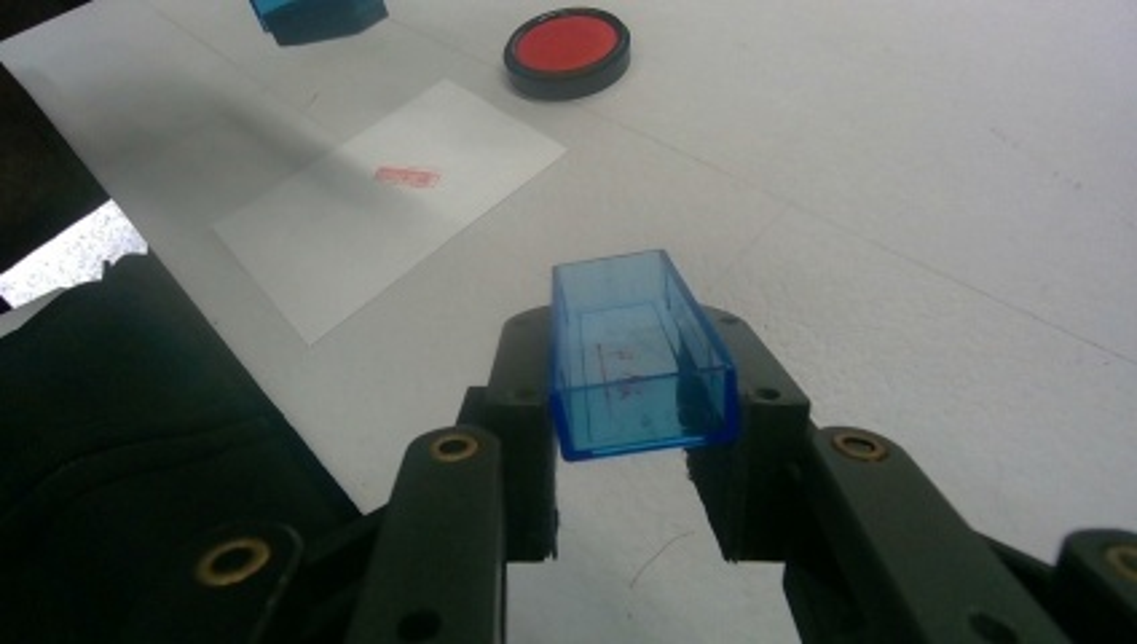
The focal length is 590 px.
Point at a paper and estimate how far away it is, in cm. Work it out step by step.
Pixel: (341, 229)
Endpoints: (261, 286), (495, 111)
Size in pixels = √((495 - 261)² + (286 - 111)²) = 292 px
Real size ≈ 14.5 cm
Depth = focal length · real size / size in pixels = 590 · 14.5 / 292 = 29.3 cm
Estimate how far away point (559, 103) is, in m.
0.30
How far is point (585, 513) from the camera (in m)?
0.18
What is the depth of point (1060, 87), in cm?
25.8
